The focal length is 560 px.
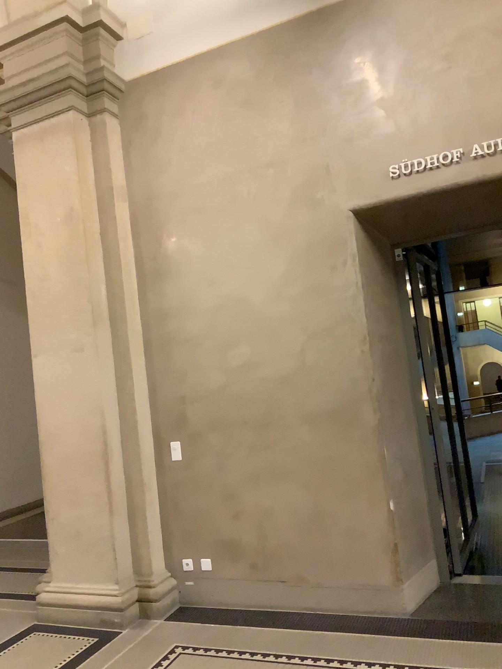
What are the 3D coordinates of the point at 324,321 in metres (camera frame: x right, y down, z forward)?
(0.52, -0.04, 3.91)

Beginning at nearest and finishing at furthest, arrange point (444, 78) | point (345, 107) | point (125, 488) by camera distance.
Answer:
point (444, 78) < point (345, 107) < point (125, 488)

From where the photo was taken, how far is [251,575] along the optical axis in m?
4.07

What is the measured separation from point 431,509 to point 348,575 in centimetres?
88

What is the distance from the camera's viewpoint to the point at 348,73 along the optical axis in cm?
389

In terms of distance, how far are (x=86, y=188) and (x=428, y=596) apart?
3997 mm

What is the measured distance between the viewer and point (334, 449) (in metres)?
3.85

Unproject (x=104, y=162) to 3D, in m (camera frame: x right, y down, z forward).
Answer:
(-1.18, -1.35, 4.52)

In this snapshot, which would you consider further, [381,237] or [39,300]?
[39,300]

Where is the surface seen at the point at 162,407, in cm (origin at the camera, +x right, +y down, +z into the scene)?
(-69, 64, 439)

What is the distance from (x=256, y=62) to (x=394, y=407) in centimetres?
276

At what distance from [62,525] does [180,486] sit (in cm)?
96

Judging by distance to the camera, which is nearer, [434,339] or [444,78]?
[444,78]

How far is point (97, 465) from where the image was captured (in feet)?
13.9

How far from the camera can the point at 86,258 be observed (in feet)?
14.5

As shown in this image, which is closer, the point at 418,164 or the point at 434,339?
the point at 418,164

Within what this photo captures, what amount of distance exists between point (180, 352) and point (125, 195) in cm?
138

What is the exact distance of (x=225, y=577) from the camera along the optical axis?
163 inches

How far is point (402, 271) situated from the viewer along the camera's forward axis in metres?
4.34

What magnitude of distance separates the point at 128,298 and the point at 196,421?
44.7 inches

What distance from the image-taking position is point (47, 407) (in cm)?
438

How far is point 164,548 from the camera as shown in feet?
14.1

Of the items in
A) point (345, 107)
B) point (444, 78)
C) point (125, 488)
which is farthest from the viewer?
point (125, 488)
